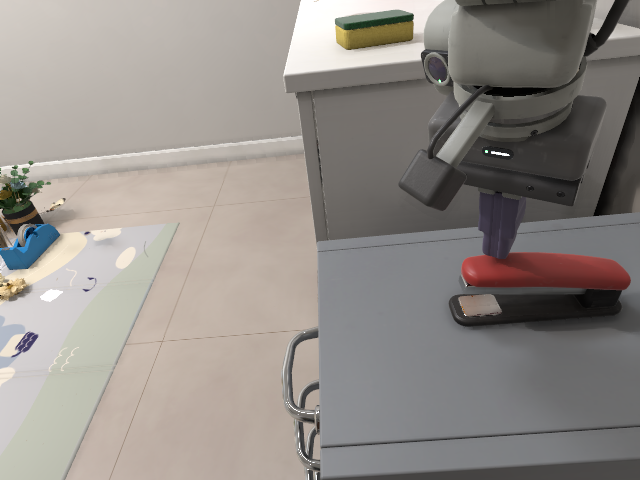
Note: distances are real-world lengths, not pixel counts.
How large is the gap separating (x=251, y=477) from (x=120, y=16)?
6.526 feet

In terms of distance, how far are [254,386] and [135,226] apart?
1.065 metres

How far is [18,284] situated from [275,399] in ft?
3.630

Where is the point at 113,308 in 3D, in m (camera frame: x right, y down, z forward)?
(-0.691, 0.229, 1.373)

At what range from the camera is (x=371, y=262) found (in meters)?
0.463

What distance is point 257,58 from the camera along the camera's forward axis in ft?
6.553

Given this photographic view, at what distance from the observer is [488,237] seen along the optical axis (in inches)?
13.13

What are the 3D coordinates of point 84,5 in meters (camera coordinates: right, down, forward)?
(-1.066, -1.061, 1.858)

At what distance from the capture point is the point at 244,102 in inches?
83.42

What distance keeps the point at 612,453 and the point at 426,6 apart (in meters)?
0.797

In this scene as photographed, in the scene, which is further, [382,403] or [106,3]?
[106,3]

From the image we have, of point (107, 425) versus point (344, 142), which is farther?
point (107, 425)

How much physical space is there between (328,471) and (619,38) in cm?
53.1

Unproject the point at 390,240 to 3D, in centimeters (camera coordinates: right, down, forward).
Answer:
(8.5, 0.1, 49.3)

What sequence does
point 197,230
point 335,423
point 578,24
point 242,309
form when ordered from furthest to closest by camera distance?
1. point 197,230
2. point 242,309
3. point 335,423
4. point 578,24

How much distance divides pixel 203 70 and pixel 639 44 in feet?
6.319

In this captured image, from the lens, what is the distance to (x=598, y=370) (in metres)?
0.325

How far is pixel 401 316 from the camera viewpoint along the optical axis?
393 millimetres

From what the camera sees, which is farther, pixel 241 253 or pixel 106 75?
pixel 106 75

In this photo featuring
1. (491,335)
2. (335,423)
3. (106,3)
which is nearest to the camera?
(335,423)

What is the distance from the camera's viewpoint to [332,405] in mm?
324

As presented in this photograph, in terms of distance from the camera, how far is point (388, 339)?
372mm

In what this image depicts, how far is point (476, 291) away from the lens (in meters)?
0.359
